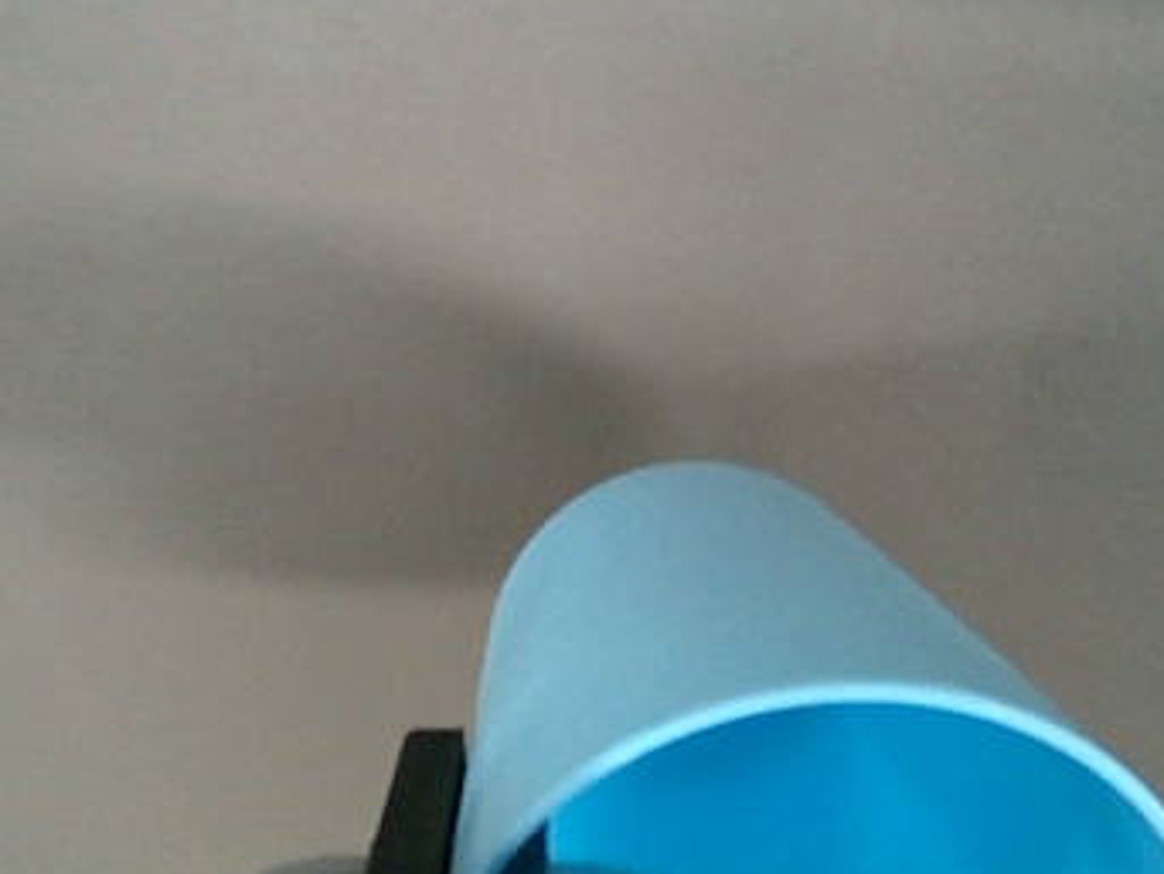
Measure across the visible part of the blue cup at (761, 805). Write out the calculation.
Actual size ≈ 6.6 cm
Edges: (463, 811), (1153, 798)
Size in pixels = √((1153 - 463)² + (811 - 798)²) = 690 px
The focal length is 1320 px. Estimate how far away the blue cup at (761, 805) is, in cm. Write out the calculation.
Depth = focal length × actual size / size in pixels = 1320 × 6.6 / 690 = 12.6 cm
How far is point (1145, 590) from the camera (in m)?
0.25
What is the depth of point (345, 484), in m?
0.25
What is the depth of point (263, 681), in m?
0.28
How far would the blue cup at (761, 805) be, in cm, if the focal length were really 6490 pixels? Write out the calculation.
Depth = focal length × actual size / size in pixels = 6490 × 6.6 / 690 = 62.1 cm
